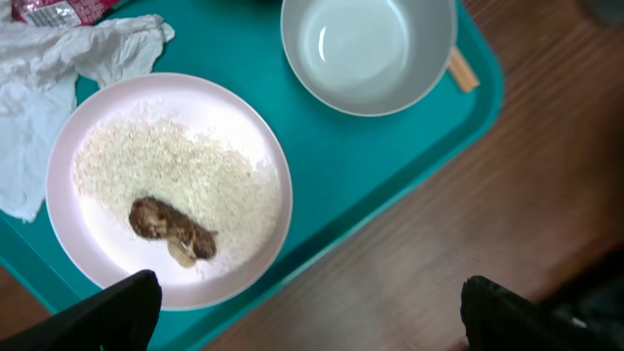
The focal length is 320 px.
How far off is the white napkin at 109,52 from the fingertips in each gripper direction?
149 mm left / 53 mm up / 175 mm forward.
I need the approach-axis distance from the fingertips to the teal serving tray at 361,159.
179 mm.
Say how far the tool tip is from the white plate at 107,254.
239 mm.
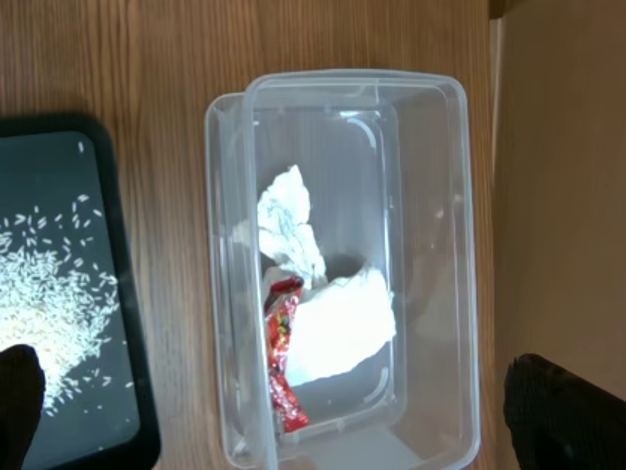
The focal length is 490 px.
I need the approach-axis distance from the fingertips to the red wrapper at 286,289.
241 mm.
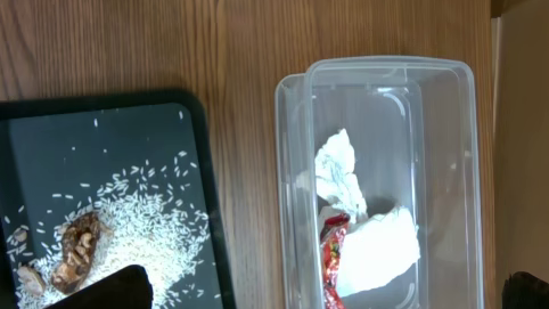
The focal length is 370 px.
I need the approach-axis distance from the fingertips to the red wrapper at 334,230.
232 mm.
